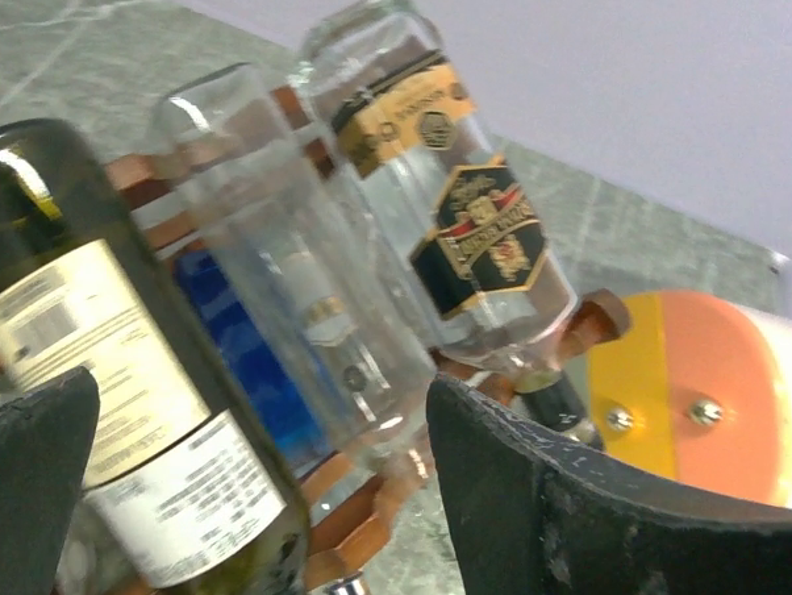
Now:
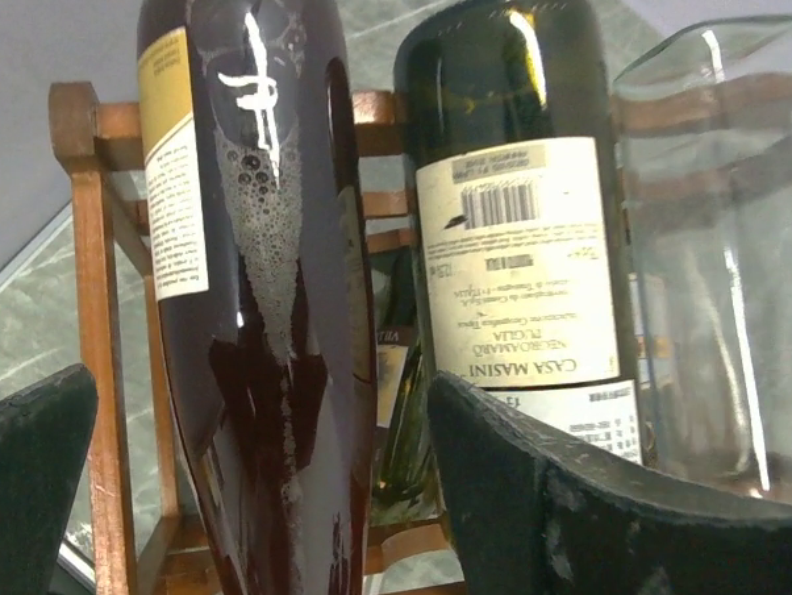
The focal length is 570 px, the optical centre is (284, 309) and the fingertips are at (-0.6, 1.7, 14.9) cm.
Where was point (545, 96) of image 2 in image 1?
[58, 210]
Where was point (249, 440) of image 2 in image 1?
out of view
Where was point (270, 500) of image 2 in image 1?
out of view
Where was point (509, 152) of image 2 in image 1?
[32, 281]
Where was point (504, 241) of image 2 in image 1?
[63, 357]
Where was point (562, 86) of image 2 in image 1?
[69, 198]
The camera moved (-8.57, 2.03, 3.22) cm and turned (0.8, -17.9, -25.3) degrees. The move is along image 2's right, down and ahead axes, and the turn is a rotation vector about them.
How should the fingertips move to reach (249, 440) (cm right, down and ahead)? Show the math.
Match in image 1: out of view, so can't triangulate
Depth by eye: about 17.4 cm
Right of the camera = (x - centre x) * depth / focal length = (249 - 284) * 17.4 / 570 = -1.1 cm
Down from the camera = (y - centre y) * depth / focal length = (440 - 309) * 17.4 / 570 = 4.0 cm
From the fingertips = (right, down, depth) - fingertips = (-1.1, 4.0, 17.4) - (-0.6, 1.7, 14.9) = (-0.5, 2.3, 2.5) cm
Between the fingers? no
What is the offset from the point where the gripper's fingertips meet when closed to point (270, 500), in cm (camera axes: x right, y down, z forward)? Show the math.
Match in image 1: out of view, so can't triangulate
Depth by eye: about 17.5 cm
Right of the camera = (x - centre x) * depth / focal length = (270 - 284) * 17.5 / 570 = -0.4 cm
Down from the camera = (y - centre y) * depth / focal length = (500 - 309) * 17.5 / 570 = 5.9 cm
From the fingertips = (right, down, depth) - fingertips = (-0.4, 5.9, 17.5) - (-0.6, 1.7, 14.9) = (0.2, 4.2, 2.6) cm
Between the fingers? no
